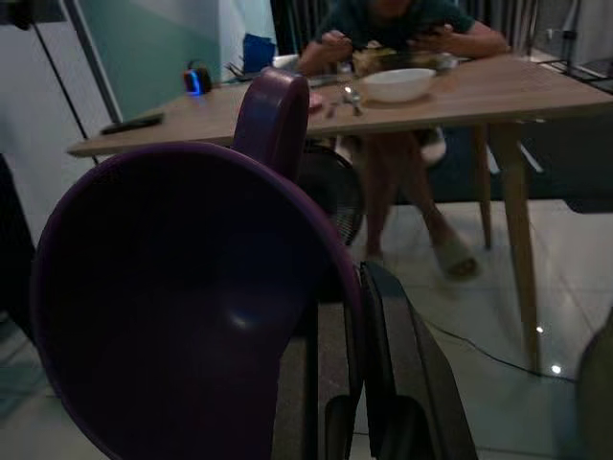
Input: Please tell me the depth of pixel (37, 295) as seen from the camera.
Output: about 3.5 inches
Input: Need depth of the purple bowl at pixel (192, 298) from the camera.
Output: about 5.3 inches
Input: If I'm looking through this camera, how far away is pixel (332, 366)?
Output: about 2.7 inches
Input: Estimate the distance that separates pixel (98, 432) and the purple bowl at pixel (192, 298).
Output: about 2.0 inches
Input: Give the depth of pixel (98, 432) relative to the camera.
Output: about 3.6 inches
